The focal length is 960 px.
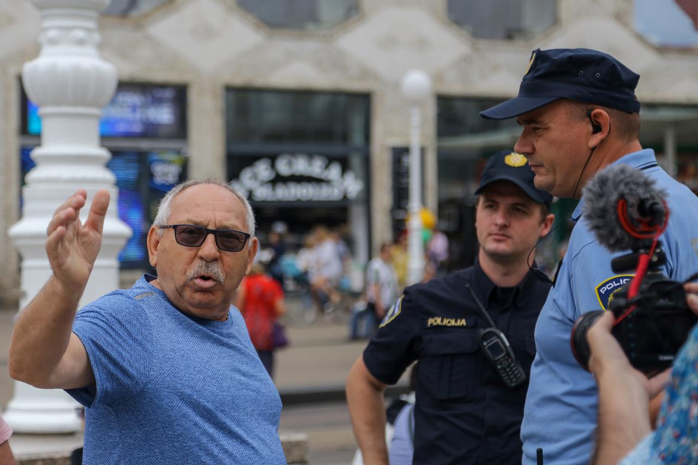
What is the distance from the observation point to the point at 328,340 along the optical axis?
58.6 feet

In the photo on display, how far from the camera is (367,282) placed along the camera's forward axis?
57.4ft

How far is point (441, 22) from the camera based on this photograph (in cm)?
2536

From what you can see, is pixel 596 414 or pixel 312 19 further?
pixel 312 19

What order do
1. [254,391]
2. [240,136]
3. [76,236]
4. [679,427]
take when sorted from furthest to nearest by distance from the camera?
[240,136], [254,391], [76,236], [679,427]

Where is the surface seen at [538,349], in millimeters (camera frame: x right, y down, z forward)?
(485, 300, 2463)

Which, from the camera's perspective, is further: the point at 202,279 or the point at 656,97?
the point at 656,97

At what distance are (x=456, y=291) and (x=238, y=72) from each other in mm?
20771

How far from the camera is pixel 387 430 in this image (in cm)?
463

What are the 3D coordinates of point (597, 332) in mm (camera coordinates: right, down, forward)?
(406, 163, 1572)

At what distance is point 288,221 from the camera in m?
23.9

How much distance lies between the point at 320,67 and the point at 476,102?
4.48 meters

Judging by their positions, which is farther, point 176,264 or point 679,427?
point 176,264

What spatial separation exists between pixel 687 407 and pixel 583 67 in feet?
4.59

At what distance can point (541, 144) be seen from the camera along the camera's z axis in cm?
260

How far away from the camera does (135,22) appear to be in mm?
22828

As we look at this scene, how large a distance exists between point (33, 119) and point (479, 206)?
2002 centimetres

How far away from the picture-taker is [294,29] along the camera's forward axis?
24.3 metres

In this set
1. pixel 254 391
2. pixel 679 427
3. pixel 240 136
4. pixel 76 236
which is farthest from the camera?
pixel 240 136

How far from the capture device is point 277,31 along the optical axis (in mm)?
24031

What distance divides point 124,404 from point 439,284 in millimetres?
1399

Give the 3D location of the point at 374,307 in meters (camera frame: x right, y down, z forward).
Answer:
(0.46, 1.34, 17.08)

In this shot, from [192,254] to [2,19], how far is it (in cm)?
2078
